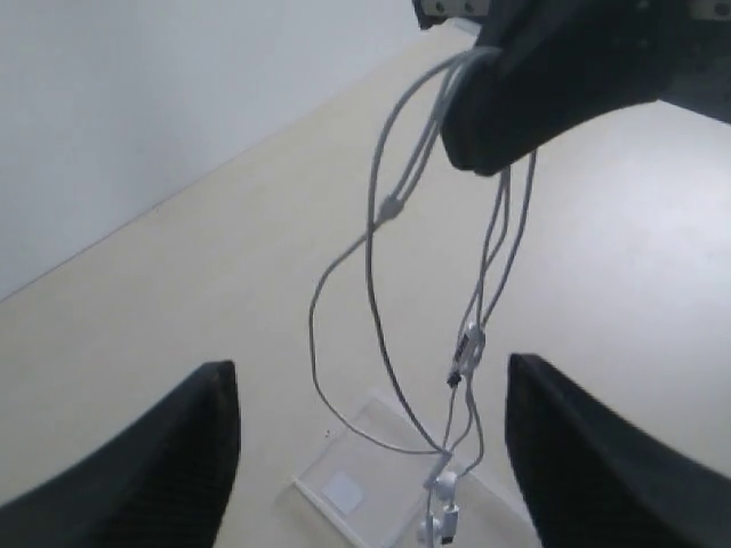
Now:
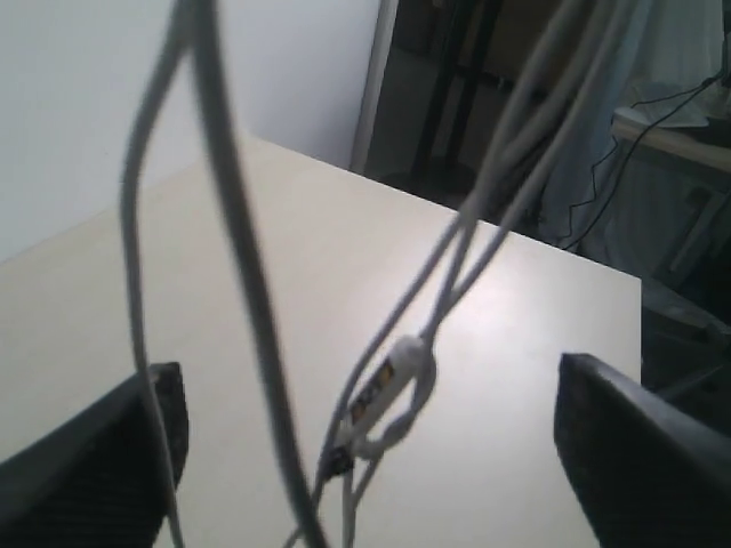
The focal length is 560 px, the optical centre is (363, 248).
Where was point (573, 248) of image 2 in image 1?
out of view
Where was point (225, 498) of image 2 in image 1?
[401, 340]
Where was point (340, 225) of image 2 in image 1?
hidden
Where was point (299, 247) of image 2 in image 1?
hidden
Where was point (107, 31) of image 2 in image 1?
out of view
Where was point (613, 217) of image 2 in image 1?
out of view
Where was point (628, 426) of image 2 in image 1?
on the gripper
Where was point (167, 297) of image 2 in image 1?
[362, 182]
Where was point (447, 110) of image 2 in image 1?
out of view
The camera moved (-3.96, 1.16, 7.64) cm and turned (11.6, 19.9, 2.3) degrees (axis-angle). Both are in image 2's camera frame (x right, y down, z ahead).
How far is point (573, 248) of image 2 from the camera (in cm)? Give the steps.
In image 1: out of view, so can't triangulate
Depth by eye ≈ 166.9 cm
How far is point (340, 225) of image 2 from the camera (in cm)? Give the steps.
In image 1: hidden, so can't triangulate
Depth by eye ≈ 82.8 cm
